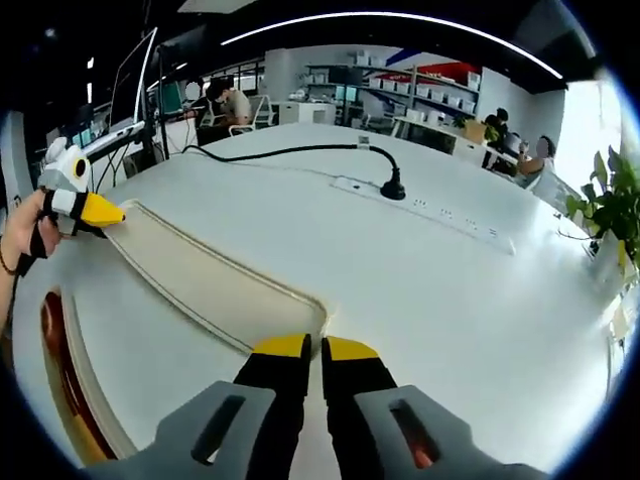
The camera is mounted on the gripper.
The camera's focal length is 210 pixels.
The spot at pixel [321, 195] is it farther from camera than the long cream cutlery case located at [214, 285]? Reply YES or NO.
YES
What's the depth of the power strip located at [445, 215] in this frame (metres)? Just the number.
0.262
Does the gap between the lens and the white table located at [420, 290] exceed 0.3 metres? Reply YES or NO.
NO
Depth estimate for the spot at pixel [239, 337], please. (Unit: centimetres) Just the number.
11.6
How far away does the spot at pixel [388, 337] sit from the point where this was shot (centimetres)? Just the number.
12.5
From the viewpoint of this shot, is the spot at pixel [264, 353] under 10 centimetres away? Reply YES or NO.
YES
